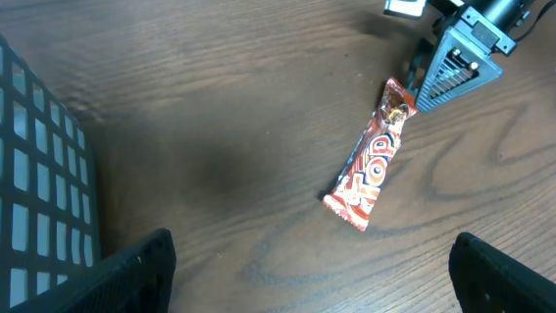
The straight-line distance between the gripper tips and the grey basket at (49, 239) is 8 inches.
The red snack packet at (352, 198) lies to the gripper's right.
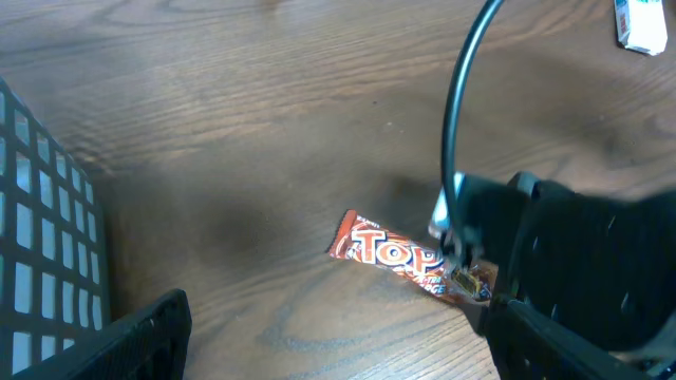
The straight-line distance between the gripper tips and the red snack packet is 10 inches.
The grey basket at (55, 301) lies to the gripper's left.
